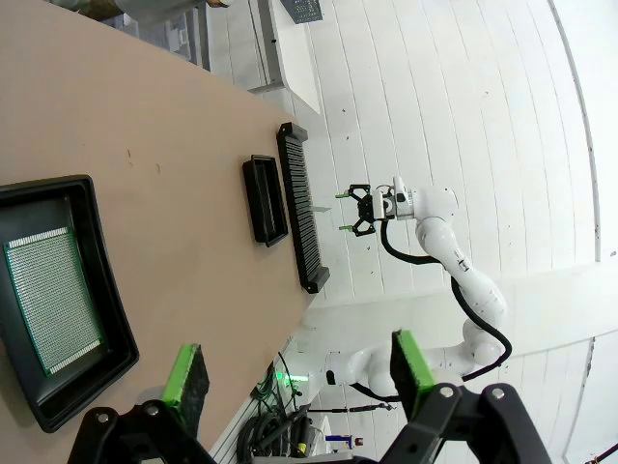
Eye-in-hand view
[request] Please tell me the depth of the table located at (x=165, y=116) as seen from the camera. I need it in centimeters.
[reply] 44.5 cm, roughly.
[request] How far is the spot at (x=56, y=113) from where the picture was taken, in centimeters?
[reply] Depth: 26.1 cm.
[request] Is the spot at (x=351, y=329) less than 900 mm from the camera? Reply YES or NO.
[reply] NO.
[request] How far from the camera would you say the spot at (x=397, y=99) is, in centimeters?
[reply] 191.2 cm.
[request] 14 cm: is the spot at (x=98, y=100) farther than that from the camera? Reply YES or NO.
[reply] YES.
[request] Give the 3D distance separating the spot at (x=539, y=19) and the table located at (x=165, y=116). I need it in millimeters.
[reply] The distance is about 2343 mm.
